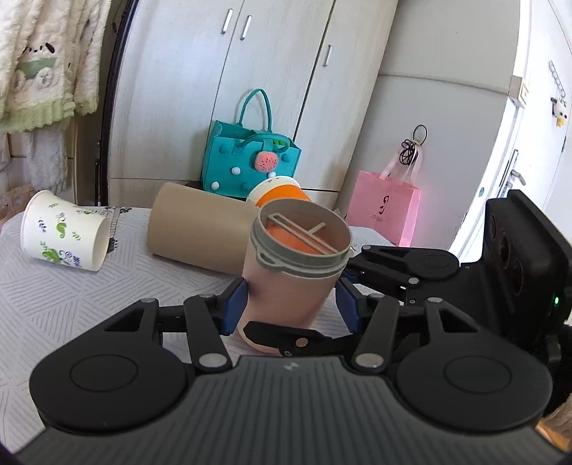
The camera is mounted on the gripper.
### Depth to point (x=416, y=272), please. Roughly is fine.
~17 cm

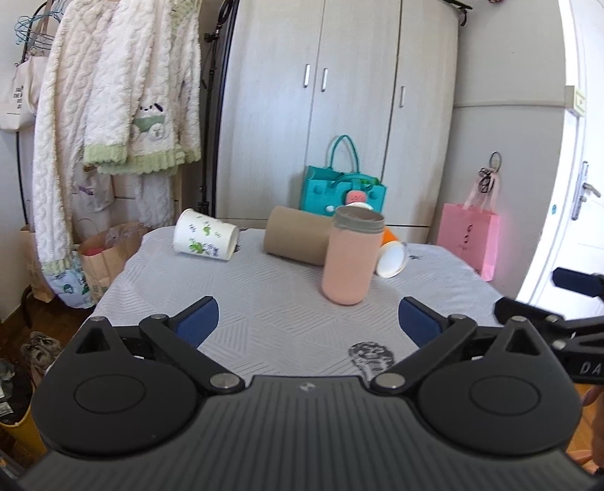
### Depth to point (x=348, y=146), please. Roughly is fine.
~109 cm

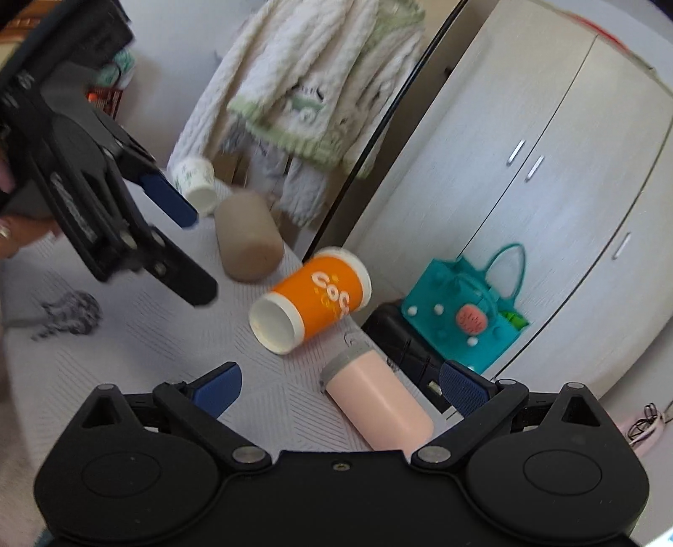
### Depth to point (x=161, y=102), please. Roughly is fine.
~109 cm

